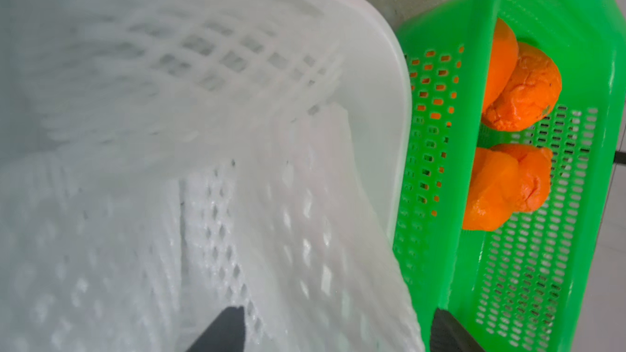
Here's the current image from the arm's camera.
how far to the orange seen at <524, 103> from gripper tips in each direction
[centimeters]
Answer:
14.1 cm to the right, 0.1 cm up and 16.5 cm forward, relative to the hand.
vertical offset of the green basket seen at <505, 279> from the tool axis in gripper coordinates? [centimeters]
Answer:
The up/down move of the end effector in its own frame that lines it up with the green basket seen at <505, 279> is 19.3 cm down.
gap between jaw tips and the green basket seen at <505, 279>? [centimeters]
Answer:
That's about 31.6 cm.
